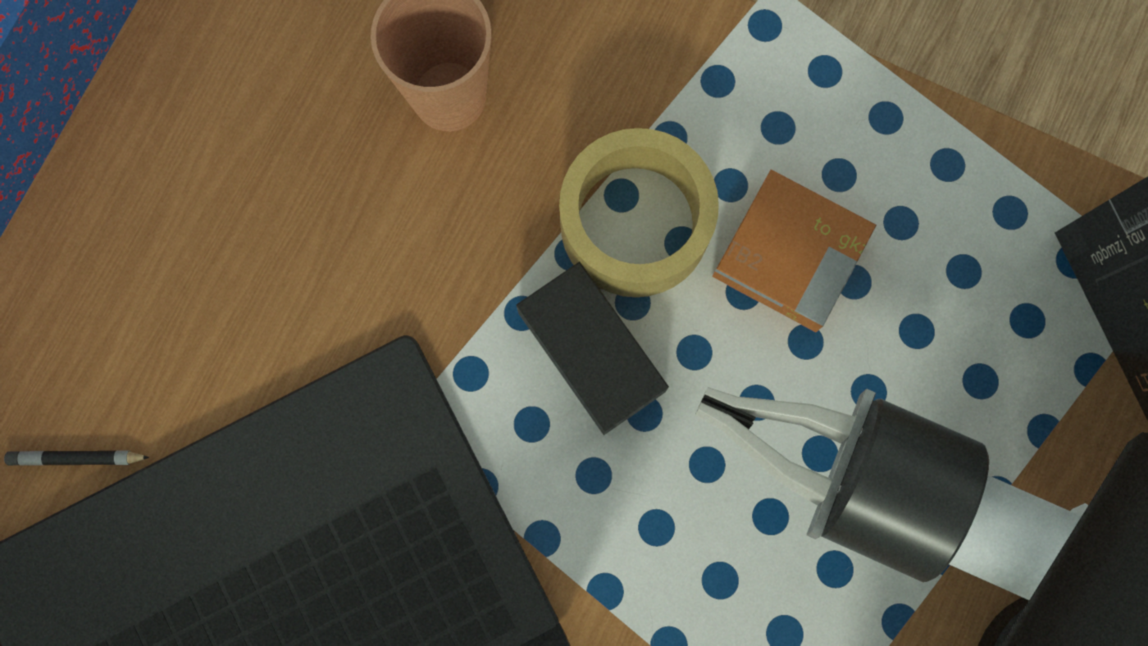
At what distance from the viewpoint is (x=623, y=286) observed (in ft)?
2.483

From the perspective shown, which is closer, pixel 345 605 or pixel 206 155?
pixel 345 605

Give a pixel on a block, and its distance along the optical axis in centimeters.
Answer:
(591, 348), 74.6 centimeters

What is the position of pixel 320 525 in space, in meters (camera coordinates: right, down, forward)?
(-0.159, 0.127, 0.753)

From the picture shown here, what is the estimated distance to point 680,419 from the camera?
0.775 m

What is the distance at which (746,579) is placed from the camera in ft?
2.488

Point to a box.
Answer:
(794,251)

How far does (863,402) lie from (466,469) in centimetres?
25.3

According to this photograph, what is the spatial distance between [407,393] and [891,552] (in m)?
0.316

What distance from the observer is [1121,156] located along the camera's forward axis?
4.814 feet

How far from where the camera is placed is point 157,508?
0.755m

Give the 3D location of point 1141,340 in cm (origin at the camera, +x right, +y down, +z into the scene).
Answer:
(35.1, 1.1, 74.1)

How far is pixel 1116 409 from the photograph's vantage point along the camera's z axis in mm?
776

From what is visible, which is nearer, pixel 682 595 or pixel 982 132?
pixel 682 595

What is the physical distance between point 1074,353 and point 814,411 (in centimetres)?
23.9

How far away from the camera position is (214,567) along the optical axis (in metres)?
0.748

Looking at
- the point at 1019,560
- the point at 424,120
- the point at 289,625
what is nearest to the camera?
the point at 1019,560

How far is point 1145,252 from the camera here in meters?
0.697

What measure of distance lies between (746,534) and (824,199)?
22.0cm
